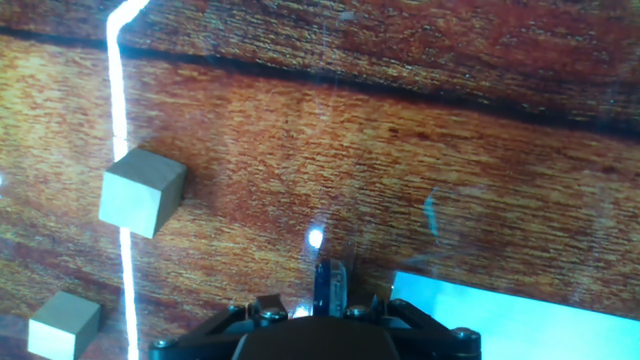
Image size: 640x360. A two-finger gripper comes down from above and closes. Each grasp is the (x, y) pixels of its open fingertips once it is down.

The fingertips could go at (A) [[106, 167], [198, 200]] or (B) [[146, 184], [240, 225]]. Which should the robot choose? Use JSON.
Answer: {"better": "A", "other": "finger_hits_object"}

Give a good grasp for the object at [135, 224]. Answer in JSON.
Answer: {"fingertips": [[84, 169], [219, 207]]}

